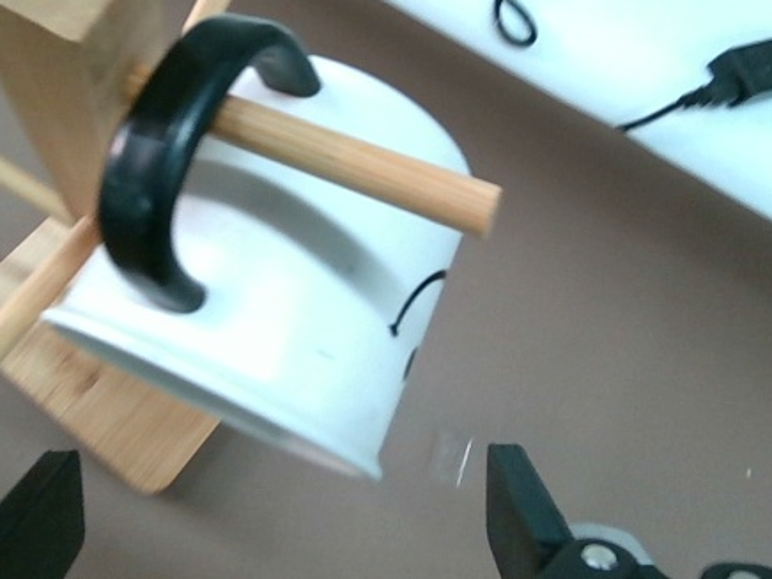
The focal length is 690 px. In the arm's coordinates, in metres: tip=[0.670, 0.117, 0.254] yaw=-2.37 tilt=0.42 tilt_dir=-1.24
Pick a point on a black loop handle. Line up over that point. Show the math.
Black loop handle: at (167, 124)
Where the gripper would land: (288, 463)
Gap right in the picture ≈ -0.028 m
Gap up in the picture ≈ 0.060 m
Picture right, in the arm's axes = (cos(yaw), sin(yaw)) = (cos(-2.37), sin(-2.37)) = (-0.717, -0.697)
Picture up, in the arm's axes = (-sin(yaw), cos(yaw)) = (0.697, -0.717)
Move = gap right * picture right + gap up * picture up = -0.028 * (-0.717, -0.697) + 0.060 * (0.697, -0.717) = (0.062, -0.024) m
Target = tip + move = (0.670, 0.117) + (0.062, -0.024) = (0.732, 0.093) m
Length of the move = sqrt(0.062^2 + (-0.024)^2) = 0.066 m
Already lined up (within 0.02 m)? 0.066 >= 0.02, so no
